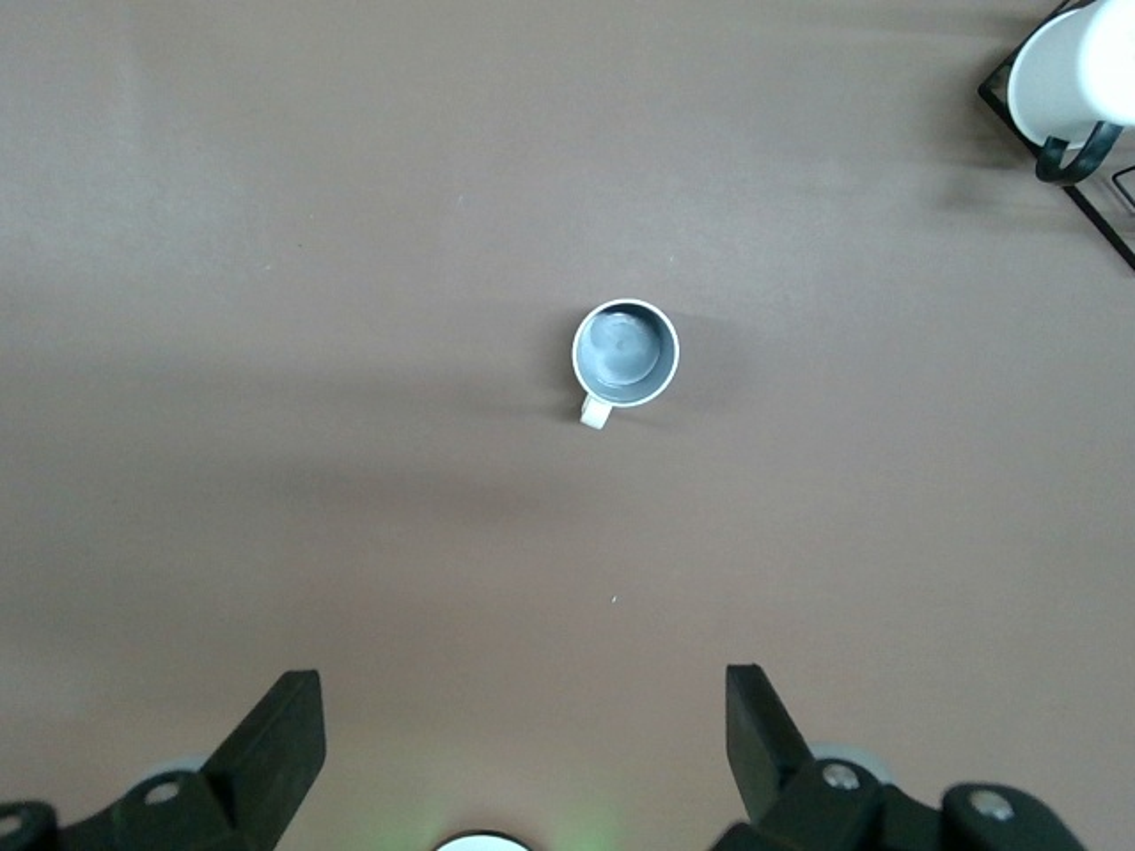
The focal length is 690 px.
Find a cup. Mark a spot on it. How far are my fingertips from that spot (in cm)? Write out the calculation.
Where the fingertips would meet: at (526, 678), depth ≈ 16.4 cm
Cup: at (625, 350), depth ≈ 62.0 cm
Ahead = object depth − fingertip depth = 62.0 − 16.4 = 45.6 cm
Right of the fingertips ≈ 5.9 cm
Down from the fingertips ≈ -13.0 cm
Straight-line distance = √(ahead² + right² + down²) = √(45.6² + 5.9² + (-13.0)²) = 47.8 cm
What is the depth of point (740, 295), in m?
0.614
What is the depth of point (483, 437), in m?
0.649
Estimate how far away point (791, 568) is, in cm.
66.0
